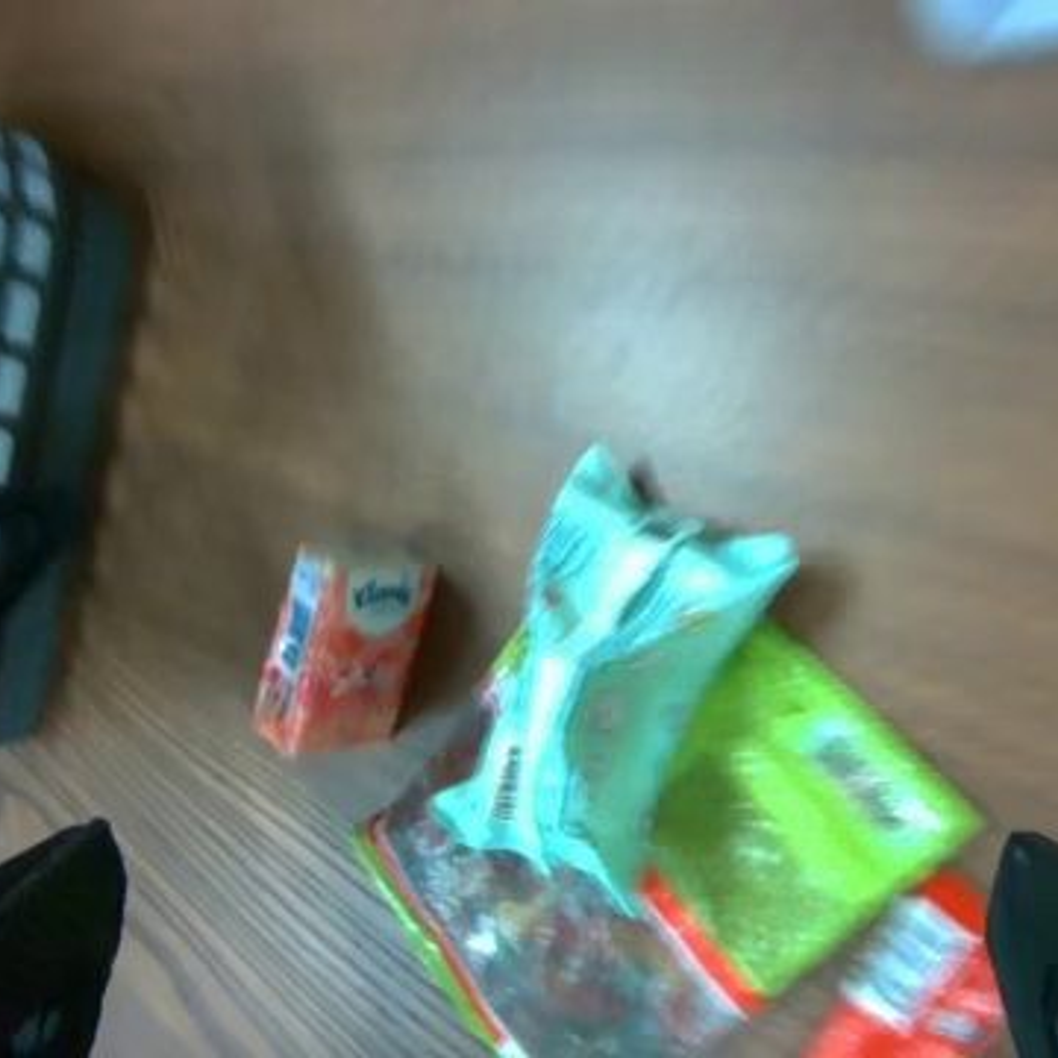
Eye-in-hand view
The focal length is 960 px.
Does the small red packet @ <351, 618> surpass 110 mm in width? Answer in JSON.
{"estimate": false}
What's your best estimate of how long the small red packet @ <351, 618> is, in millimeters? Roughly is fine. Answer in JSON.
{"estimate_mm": 73}
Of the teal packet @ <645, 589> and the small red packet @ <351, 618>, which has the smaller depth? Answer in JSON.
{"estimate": "teal packet"}
